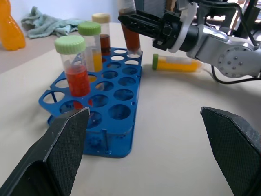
**How much does the yellow tube seen at (177, 63) measure along its longest side? In metres, please. Number only.**
0.109

**Hey, how wide's the yellow tube seen at (177, 63)? In metres, please. Number only.**
0.033

**Need depth of the yellow tube seen at (177, 63) from the camera. In metres, please. Number only.**
0.361

